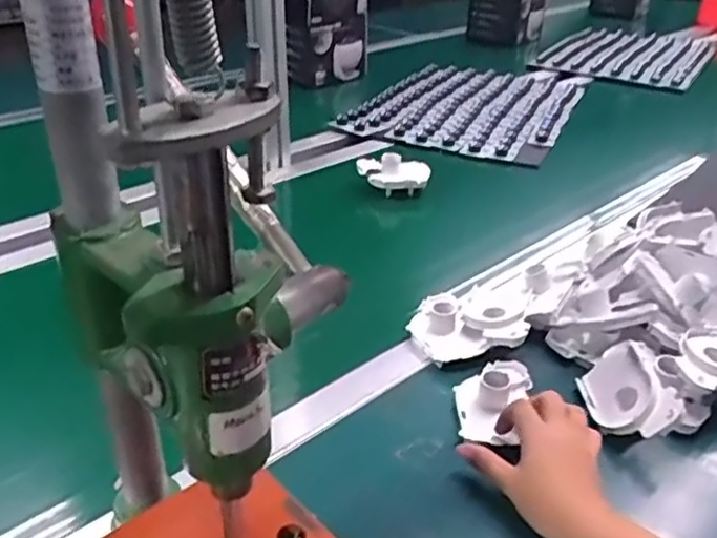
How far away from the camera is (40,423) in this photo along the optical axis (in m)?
0.863

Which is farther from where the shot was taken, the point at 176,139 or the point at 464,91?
the point at 464,91

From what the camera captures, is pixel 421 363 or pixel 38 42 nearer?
pixel 38 42

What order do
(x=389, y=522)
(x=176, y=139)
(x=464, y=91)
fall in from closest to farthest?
1. (x=176, y=139)
2. (x=389, y=522)
3. (x=464, y=91)

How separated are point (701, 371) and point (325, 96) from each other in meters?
0.977

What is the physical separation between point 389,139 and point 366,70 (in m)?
0.356

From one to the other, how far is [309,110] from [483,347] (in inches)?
34.73

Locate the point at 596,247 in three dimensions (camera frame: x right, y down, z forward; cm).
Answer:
(25.3, -2.3, 73.7)

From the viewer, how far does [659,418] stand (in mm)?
550

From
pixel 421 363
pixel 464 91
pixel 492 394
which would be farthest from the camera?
pixel 464 91

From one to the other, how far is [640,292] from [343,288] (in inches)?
16.09

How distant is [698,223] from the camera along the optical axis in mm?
739

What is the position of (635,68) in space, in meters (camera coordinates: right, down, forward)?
(0.581, -0.420, 1.460)

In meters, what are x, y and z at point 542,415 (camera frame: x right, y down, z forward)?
(0.143, 0.114, 0.540)

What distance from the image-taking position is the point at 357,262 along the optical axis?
3.571 ft

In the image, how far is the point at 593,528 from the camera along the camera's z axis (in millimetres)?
476

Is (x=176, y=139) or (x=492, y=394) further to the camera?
(x=492, y=394)

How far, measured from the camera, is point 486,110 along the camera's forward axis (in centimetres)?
125.0

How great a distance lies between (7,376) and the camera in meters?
0.837

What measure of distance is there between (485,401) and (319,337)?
0.590 m

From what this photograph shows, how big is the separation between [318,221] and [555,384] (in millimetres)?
533

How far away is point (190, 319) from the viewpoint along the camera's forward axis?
283mm

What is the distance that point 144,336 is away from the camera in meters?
0.280
